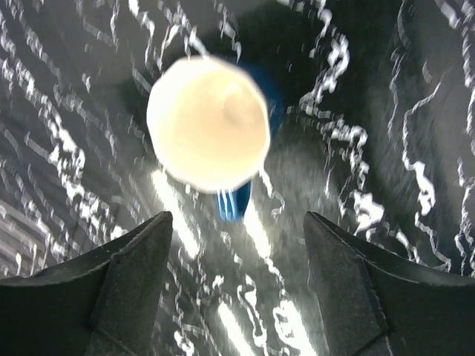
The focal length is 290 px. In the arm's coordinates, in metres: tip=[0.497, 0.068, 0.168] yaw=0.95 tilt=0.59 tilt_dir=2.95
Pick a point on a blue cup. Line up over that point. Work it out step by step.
Blue cup: at (233, 202)
Going straight down, the gripper lands at: (281, 149)
Error right in the picture ≈ -0.019 m
Error up in the picture ≈ -0.016 m
Picture right, in the arm's axes = (cos(yaw), sin(yaw)) = (cos(0.95), sin(0.95)) = (0.582, 0.813)
Picture up, in the arm's axes = (-sin(yaw), cos(yaw)) = (-0.813, 0.582)
Move = error right * picture right + error up * picture up = -0.019 * (0.582, 0.813) + (-0.016) * (-0.813, 0.582) = (0.002, -0.025) m
Goal = tip + move = (0.497, 0.068) + (0.002, -0.025) = (0.499, 0.043) m
Length of the move = sqrt(0.002^2 + (-0.025)^2) = 0.025 m
Lined up to begin with (within 0.02 m)? 0.025 >= 0.02, so no
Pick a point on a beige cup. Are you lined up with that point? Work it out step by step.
Beige cup: at (208, 120)
Going straight down, the gripper lands at: (281, 149)
Error right in the picture ≈ -0.035 m
Error up in the picture ≈ 0.042 m
Picture right, in the arm's axes = (cos(yaw), sin(yaw)) = (cos(0.95), sin(0.95)) = (0.582, 0.813)
Picture up, in the arm's axes = (-sin(yaw), cos(yaw)) = (-0.813, 0.582)
Move = error right * picture right + error up * picture up = -0.035 * (0.582, 0.813) + 0.042 * (-0.813, 0.582) = (-0.055, -0.004) m
Goal = tip + move = (0.497, 0.068) + (-0.055, -0.004) = (0.442, 0.064) m
Length of the move = sqrt((-0.055)^2 + (-0.004)^2) = 0.055 m
Lined up (within 0.02 m)? 0.055 >= 0.02, so no
